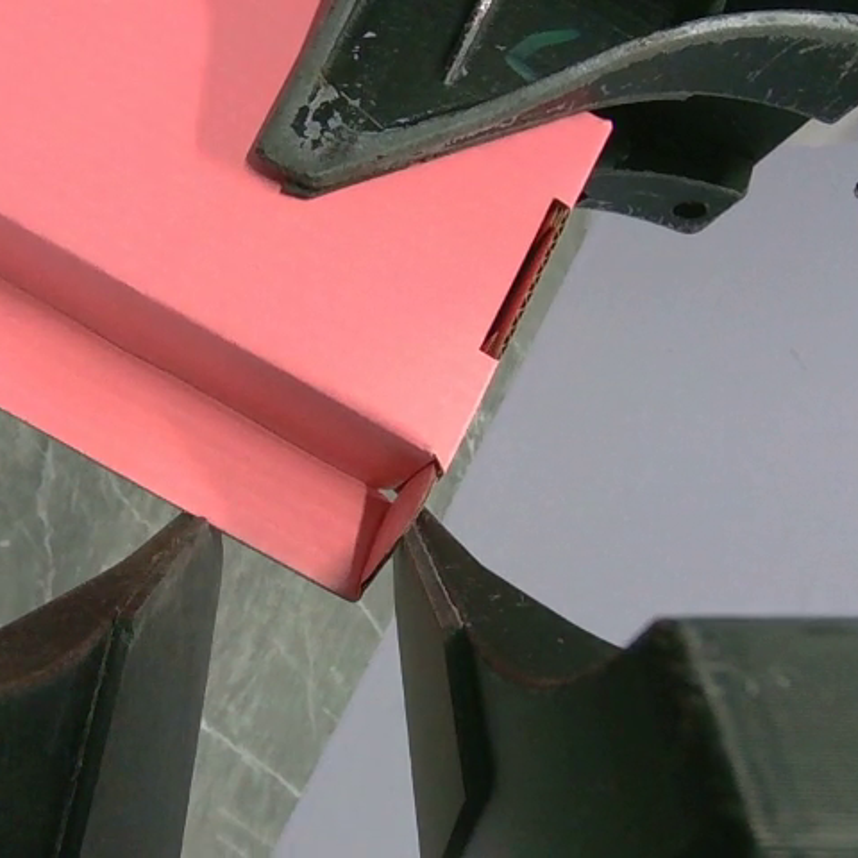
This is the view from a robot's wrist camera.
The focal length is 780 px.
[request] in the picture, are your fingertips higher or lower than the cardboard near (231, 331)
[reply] lower
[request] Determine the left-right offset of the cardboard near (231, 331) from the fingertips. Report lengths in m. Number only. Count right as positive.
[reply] -0.012
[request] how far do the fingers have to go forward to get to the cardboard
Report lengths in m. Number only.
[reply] 0.011
